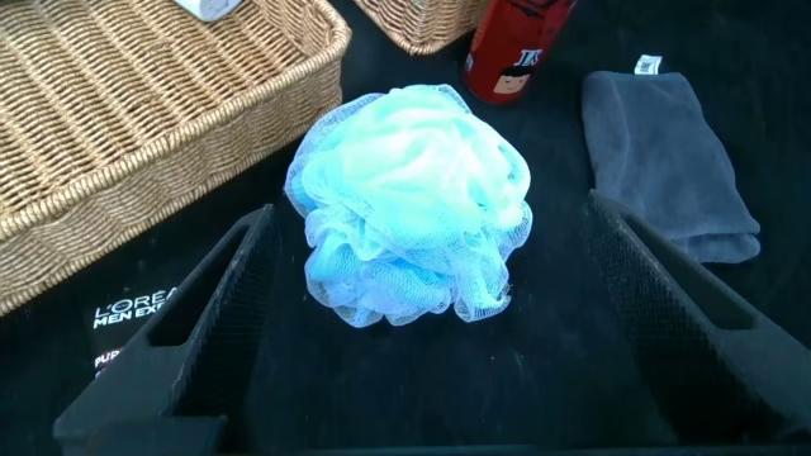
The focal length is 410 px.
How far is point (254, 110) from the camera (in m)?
0.25
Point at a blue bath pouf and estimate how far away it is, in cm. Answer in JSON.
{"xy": [412, 203], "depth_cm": 19.6}
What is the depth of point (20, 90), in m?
0.28
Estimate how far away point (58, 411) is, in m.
0.22
